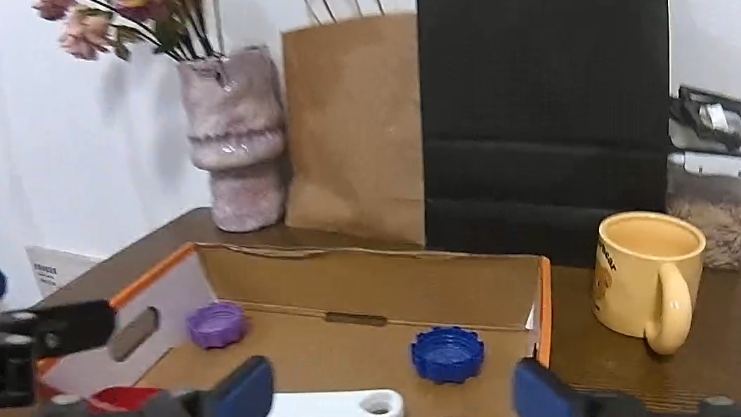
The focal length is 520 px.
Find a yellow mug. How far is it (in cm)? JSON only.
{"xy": [650, 280], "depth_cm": 36.5}
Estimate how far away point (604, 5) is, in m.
0.411
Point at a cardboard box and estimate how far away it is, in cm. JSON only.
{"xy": [364, 290], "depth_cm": 44.3}
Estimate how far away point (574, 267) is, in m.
0.516
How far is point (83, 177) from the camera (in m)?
0.950
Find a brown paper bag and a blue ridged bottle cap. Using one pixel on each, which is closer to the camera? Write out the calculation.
Brown paper bag: pixel (355, 129), depth ~ 60.1 cm
Blue ridged bottle cap: pixel (448, 353), depth ~ 37.0 cm
Compare the depths: 37.0 < 60.1
Answer: blue ridged bottle cap
